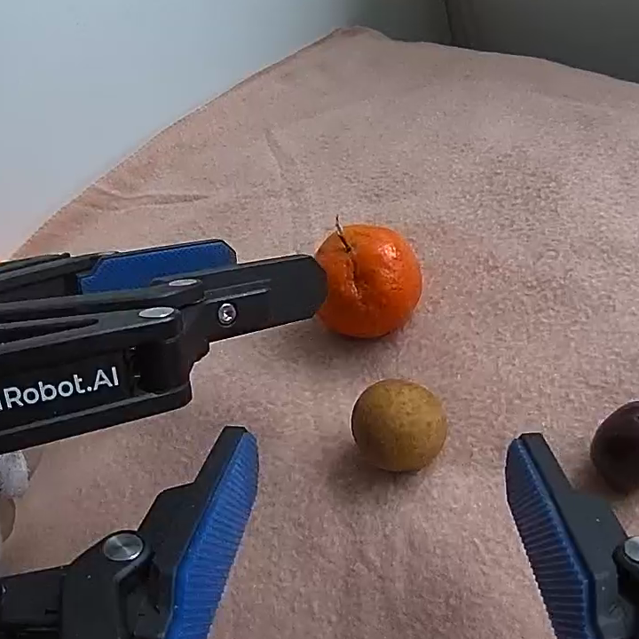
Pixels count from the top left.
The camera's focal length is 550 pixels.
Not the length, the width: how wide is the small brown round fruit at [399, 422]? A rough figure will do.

27 millimetres

